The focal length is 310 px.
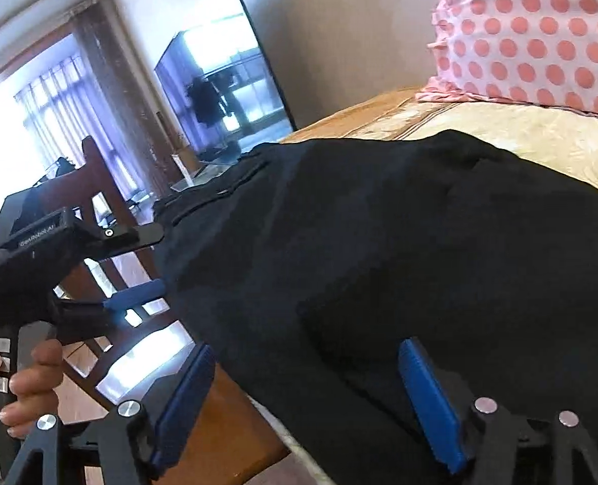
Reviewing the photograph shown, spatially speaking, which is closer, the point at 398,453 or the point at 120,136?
the point at 398,453

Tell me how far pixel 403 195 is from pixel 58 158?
4074 millimetres

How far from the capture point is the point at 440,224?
16.9 cm

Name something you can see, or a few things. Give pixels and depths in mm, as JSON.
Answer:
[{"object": "pants", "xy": [460, 263], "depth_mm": 146}]

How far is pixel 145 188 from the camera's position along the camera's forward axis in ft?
10.153

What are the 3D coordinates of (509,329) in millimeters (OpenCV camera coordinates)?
(91, 36, 109)

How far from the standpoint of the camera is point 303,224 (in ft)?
0.741

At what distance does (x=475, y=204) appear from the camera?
171 millimetres

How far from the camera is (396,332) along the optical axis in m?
0.132

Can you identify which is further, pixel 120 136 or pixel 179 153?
pixel 120 136

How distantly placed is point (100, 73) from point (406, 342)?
3418mm

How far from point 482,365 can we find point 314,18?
2.957 feet

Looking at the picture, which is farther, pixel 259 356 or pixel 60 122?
pixel 60 122

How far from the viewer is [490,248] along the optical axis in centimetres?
14.6

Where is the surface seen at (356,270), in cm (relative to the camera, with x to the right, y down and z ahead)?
(3.0, 1.5, 16.1)

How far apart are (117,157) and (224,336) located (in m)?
3.644

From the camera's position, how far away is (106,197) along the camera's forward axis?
53.9cm

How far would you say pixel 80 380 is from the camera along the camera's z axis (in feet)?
1.767
